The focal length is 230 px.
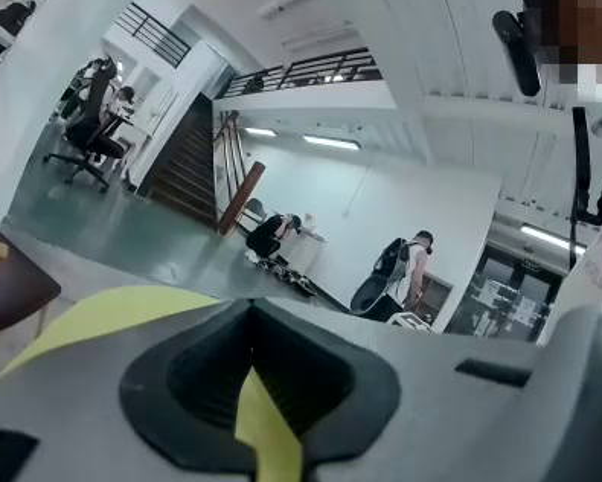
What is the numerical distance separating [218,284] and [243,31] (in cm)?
756.1

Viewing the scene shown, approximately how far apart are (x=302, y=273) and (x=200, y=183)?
2214 millimetres

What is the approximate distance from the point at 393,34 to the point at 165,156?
2761mm

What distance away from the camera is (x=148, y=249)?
1533 millimetres

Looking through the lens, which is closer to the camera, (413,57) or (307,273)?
(413,57)

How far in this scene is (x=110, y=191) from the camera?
1820mm

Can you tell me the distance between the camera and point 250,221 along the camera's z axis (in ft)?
14.557

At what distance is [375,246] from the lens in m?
3.410

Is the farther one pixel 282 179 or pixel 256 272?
pixel 282 179

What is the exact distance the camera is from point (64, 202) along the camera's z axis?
110.1 centimetres

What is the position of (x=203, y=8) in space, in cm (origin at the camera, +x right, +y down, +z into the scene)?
(-242.7, -647.8, 408.8)

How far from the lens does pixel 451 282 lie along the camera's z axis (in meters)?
2.828

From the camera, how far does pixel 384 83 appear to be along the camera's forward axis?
7.904 feet

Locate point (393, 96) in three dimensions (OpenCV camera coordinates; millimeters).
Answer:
(1014, -1394, 2078)

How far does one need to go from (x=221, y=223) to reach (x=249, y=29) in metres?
6.564

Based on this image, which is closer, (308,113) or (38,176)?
(38,176)

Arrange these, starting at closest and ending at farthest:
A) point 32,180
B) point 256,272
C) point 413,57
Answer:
point 32,180, point 413,57, point 256,272

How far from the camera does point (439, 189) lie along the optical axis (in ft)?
10.195

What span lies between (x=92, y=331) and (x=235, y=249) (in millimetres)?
2966

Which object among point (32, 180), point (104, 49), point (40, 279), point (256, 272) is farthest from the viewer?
point (104, 49)

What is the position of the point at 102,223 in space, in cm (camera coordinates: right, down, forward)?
(-142.4, -6.3, 131.9)

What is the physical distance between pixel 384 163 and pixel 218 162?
10.017ft

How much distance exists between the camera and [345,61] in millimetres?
3223
